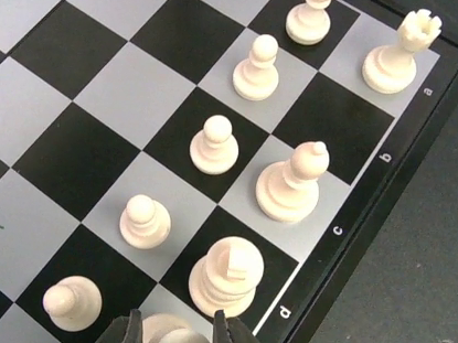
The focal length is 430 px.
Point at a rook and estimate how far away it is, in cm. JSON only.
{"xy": [401, 50], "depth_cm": 14.1}
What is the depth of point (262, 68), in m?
0.142
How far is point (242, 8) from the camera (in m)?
0.165
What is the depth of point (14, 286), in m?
0.134
